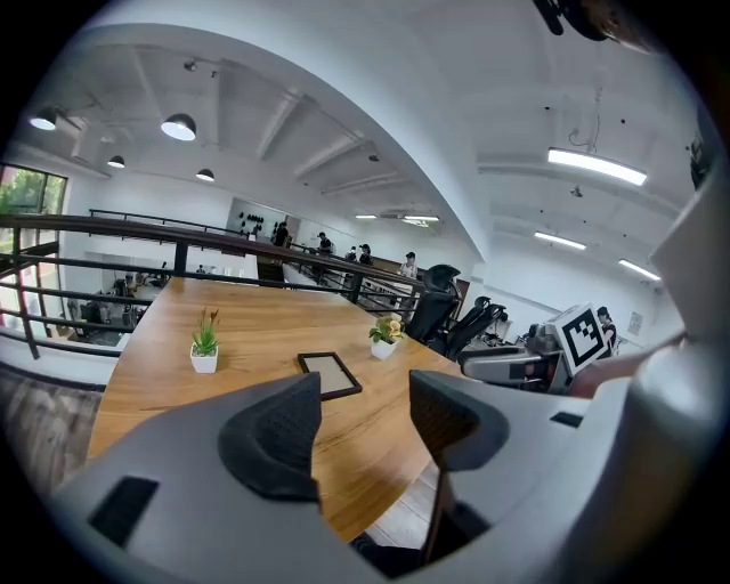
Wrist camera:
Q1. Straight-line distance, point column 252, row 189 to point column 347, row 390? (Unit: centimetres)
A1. 612.0 centimetres

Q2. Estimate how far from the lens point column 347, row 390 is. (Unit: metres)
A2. 0.350 metres

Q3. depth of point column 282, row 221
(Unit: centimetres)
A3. 548.8 centimetres

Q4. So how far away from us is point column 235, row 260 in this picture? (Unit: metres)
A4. 4.378 metres

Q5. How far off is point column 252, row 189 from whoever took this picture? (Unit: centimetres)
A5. 425.3 centimetres

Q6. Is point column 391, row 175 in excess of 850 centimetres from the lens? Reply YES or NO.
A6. NO

